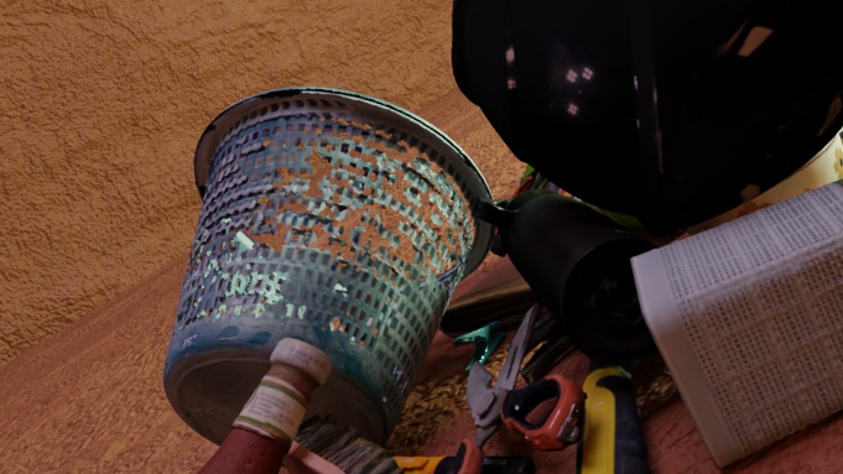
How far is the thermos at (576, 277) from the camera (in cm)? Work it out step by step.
Edges: (535, 190), (648, 357)
Real size parallel to the image plane ≈ 12.4 cm
Apparent size = √((648 - 535)² + (357 - 190)²) = 202 px
Focal length ≈ 1140 px
Distance = focal length × real size / apparent size = 1140 × 12.4 / 202 = 70.0 cm
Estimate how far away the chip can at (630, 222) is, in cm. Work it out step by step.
Edges: (516, 189), (646, 228)
Real size parallel to the image plane ≈ 11.5 cm
Apparent size = √((646 - 516)² + (228 - 189)²) = 136 px
Distance = focal length × real size / apparent size = 1140 × 11.5 / 136 = 96.4 cm
